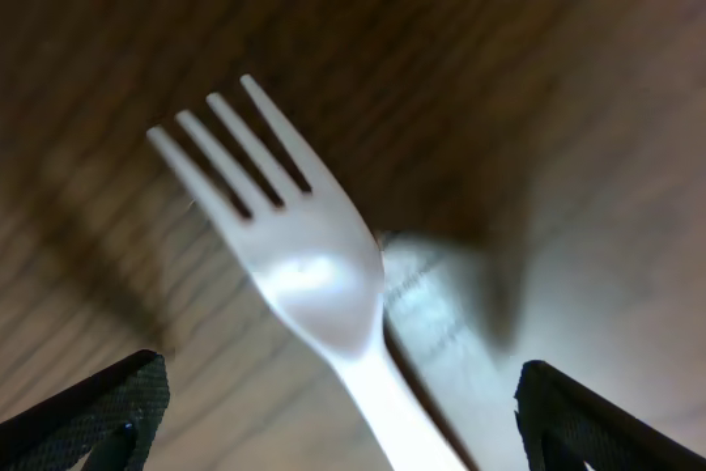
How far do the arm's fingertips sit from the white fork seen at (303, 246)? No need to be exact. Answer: approx. 3 centimeters
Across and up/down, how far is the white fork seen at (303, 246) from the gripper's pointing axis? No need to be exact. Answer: left by 1 centimeter, up by 3 centimeters
